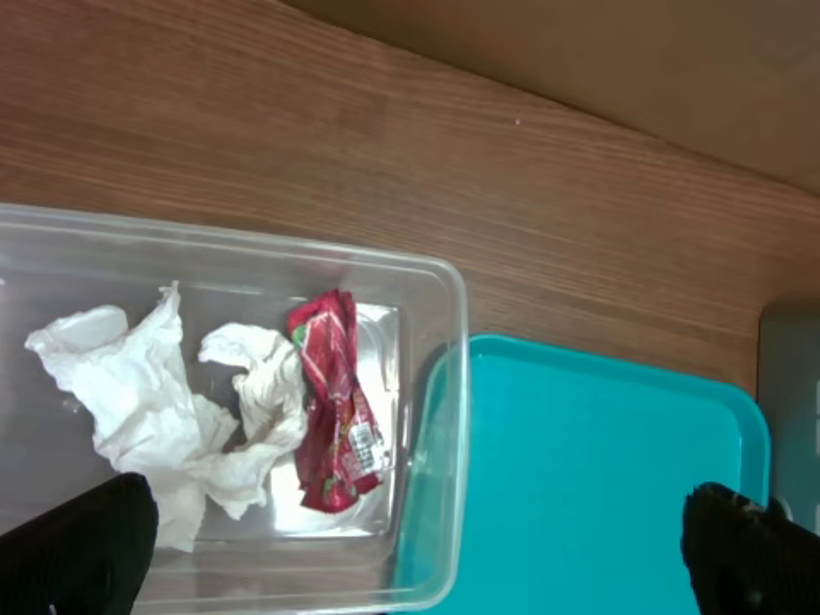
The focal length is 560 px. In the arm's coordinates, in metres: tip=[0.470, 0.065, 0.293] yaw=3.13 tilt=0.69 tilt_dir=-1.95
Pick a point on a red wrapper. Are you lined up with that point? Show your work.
Red wrapper: pixel (339, 455)
Going straight down, the gripper lands at: (301, 433)
Gap right in the picture ≈ 0.024 m
Gap up in the picture ≈ -0.013 m
Picture right, in the arm's axes = (cos(yaw), sin(yaw)) = (cos(3.13), sin(3.13)) = (-1.000, 0.012)
Picture up, in the arm's axes = (-sin(yaw), cos(yaw)) = (-0.012, -1.000)
Move = gap right * picture right + gap up * picture up = 0.024 * (-1.000, 0.012) + (-0.013) * (-0.012, -1.000) = (-0.024, 0.013) m
Goal = tip + move = (0.470, 0.065) + (-0.024, 0.013) = (0.446, 0.078) m
Distance to move = sqrt((-0.024)^2 + 0.013^2) = 0.027 m
Lined up (within 0.02 m)? 0.027 >= 0.02, so no
